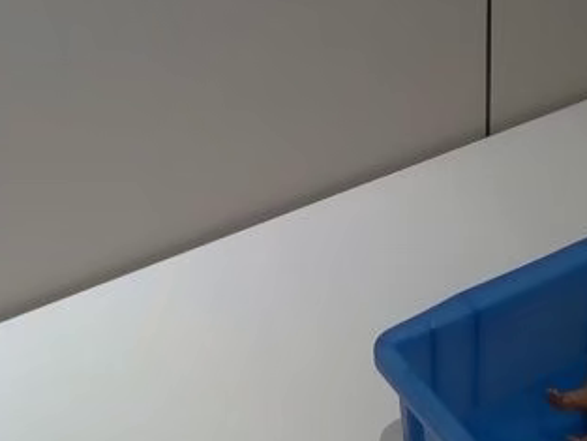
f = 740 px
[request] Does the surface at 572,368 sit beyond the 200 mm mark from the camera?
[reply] Yes
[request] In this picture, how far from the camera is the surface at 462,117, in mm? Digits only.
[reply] 589
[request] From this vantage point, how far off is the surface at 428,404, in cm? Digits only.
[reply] 28.4
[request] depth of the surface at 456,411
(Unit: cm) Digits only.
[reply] 35.3
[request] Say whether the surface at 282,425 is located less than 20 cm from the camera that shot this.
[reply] No
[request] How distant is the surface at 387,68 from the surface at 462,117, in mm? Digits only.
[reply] 91
